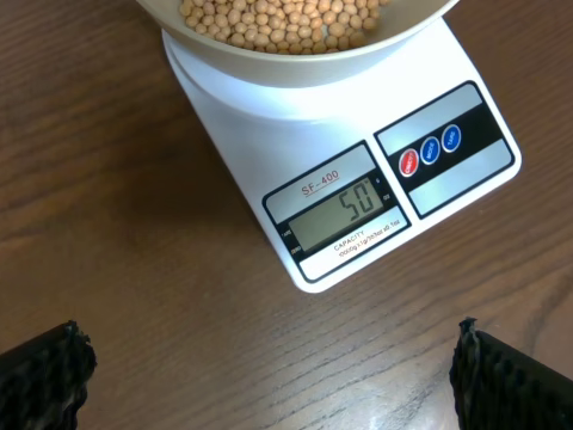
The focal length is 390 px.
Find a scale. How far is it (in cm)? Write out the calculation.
Location: (361, 155)
Opposite edges: (229, 170), (456, 40)
Size in the image = √((456 − 229)² + (170 − 40)²) = 262 px
Real size ≈ 15.0 cm
Distance = focal length × real size ÷ size in the image = 390 × 15.0 ÷ 262 = 22.3 cm
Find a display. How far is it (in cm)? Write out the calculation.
Location: (352, 203)
Opposite edges: (296, 236), (375, 192)
Size in the image = √((375 − 296)² + (236 − 192)²) = 90 px
Real size ≈ 5.0 cm
Distance = focal length × real size ÷ size in the image = 390 × 5.0 ÷ 90 = 21.7 cm
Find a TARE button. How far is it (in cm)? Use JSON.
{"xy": [451, 135], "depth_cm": 21.8}
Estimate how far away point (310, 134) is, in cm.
21.4
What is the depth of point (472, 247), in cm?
23.1
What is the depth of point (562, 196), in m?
0.23
